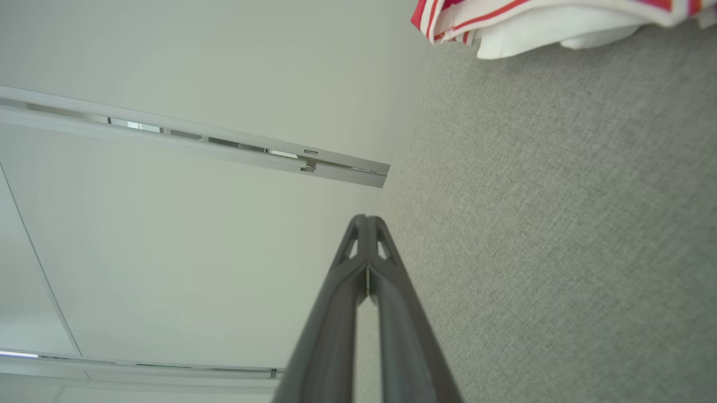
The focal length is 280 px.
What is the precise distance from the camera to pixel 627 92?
0.401 ft

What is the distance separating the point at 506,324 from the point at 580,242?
0.222 feet

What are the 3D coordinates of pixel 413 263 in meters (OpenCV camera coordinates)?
(0.057, 0.066, 0.287)

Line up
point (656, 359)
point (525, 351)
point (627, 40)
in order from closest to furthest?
point (656, 359) < point (627, 40) < point (525, 351)

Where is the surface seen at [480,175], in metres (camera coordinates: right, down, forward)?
(0.093, -0.019, 0.210)

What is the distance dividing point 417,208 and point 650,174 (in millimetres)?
201

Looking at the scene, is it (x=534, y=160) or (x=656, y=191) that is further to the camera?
(x=534, y=160)

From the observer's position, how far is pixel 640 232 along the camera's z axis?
11.1 centimetres

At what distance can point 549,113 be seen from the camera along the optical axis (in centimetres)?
16.1

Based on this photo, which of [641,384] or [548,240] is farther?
[548,240]

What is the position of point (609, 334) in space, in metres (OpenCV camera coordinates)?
(0.109, 0.059, 0.116)

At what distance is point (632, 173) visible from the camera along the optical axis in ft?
0.381

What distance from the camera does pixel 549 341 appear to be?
0.462 feet

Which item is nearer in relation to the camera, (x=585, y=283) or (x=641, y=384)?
(x=641, y=384)

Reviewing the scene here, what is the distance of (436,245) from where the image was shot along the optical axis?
25.1 cm

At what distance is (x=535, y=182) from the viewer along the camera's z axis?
0.532 ft

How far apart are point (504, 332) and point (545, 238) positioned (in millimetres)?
64

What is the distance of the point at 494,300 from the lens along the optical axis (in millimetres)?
178

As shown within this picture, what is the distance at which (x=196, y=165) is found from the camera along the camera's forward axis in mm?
588

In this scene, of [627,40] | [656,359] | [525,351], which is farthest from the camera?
[525,351]

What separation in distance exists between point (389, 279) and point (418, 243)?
0.718 ft

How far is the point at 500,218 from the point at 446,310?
0.090 metres

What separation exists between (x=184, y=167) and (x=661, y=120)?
0.690 metres
